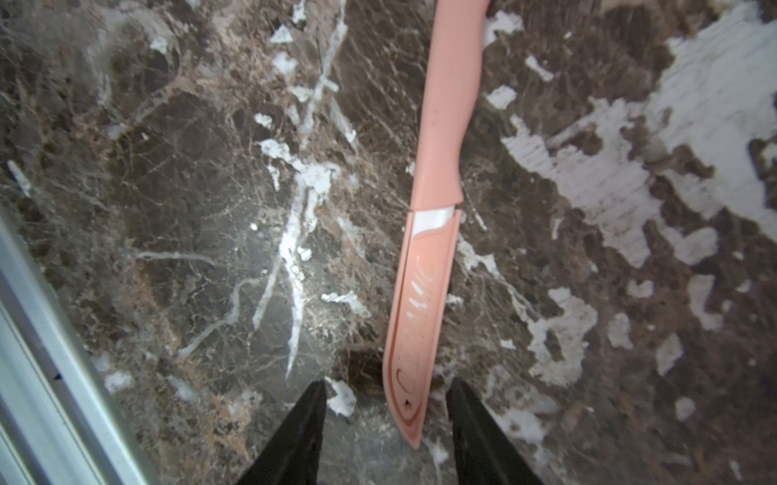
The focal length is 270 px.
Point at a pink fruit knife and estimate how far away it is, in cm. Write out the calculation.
Position in the image: (451, 86)
Edges: (407, 217), (458, 225)
Apparent span = sqrt((458 - 407)^2 + (225 - 217)^2) = 52 px
Physical span ≈ 1.9 cm
Depth = focal length * physical span / apparent span = 270 * 1.9 / 52 = 9.9 cm
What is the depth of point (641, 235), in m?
0.102
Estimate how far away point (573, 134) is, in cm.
10.1
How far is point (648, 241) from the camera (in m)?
0.102
